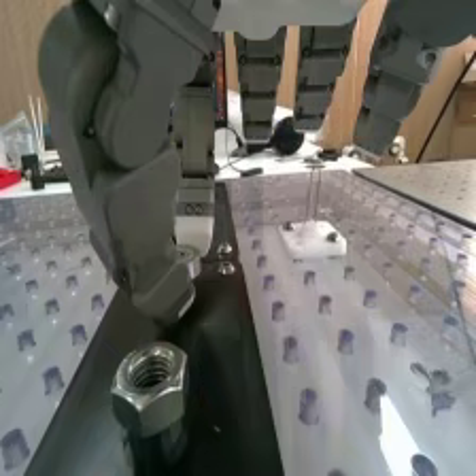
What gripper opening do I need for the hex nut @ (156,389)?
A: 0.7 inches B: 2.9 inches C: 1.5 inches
A
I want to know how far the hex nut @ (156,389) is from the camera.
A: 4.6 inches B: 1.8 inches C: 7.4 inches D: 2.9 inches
D
